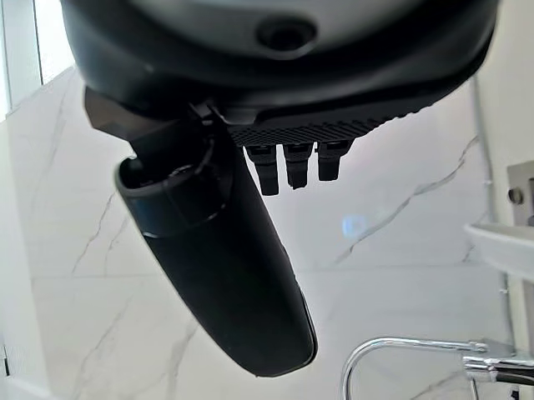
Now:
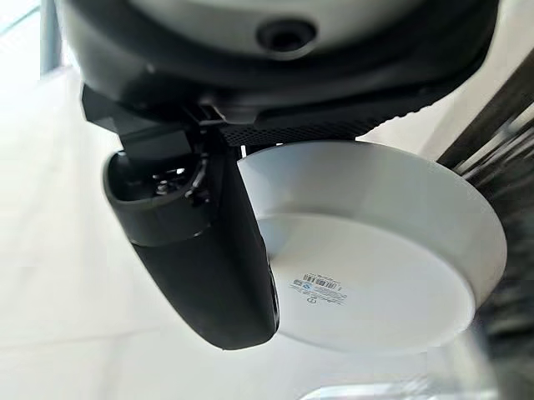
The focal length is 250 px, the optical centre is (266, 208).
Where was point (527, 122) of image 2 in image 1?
out of view
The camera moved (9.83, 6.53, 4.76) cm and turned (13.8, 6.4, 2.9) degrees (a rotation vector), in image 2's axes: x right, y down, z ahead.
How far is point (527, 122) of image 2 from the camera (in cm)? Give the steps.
In image 1: out of view, so can't triangulate
Depth by eye ≈ 17.8 cm
